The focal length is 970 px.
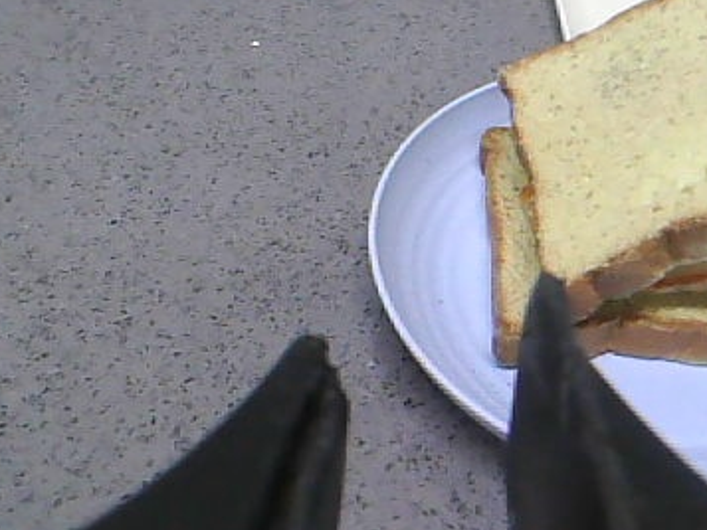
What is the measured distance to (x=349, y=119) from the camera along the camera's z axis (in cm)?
46.0

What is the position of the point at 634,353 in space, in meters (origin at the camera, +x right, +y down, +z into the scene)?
(0.100, 0.032, 0.342)

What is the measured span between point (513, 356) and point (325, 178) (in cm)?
13.4

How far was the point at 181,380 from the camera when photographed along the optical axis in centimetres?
35.4

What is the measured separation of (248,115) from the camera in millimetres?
463

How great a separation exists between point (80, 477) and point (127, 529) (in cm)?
26.4

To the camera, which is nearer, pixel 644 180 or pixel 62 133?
pixel 644 180

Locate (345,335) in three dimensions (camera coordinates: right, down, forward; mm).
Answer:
(-3, 26, 365)

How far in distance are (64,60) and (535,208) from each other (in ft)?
0.916

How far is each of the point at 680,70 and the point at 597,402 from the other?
264 millimetres

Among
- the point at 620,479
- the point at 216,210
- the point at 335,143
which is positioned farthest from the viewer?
the point at 335,143

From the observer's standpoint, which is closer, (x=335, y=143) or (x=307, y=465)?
(x=307, y=465)

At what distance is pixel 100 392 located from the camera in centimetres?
35.2

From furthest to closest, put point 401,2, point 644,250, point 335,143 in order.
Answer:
point 401,2
point 335,143
point 644,250

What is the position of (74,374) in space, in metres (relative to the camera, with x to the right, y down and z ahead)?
(-0.097, 0.038, 0.357)

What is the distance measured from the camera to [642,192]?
1.034 feet

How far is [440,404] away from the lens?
341mm

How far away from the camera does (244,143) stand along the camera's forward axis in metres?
0.449

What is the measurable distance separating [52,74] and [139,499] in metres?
0.447

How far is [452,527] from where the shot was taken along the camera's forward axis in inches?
12.13

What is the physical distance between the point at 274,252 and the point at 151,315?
54 mm

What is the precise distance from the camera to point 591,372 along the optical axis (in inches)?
4.18

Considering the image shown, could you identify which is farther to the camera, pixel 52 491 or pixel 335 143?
pixel 335 143
